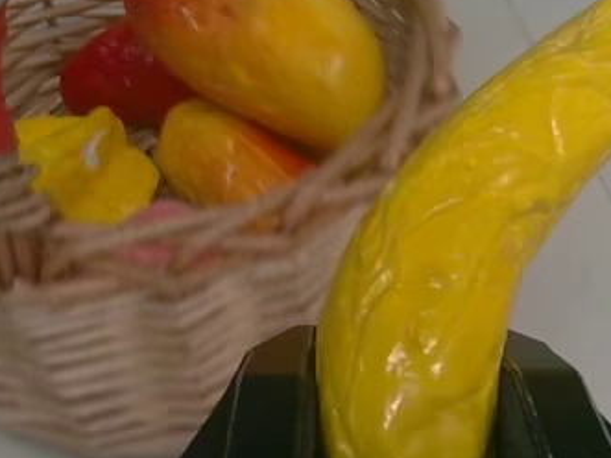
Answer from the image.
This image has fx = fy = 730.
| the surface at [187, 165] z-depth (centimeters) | 24.6 |
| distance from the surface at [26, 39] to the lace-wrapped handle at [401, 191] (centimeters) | No lace-wrapped handle in this image. |
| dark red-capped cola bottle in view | Nope. |
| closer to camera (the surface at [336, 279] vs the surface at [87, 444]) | surface at [336, 279] |
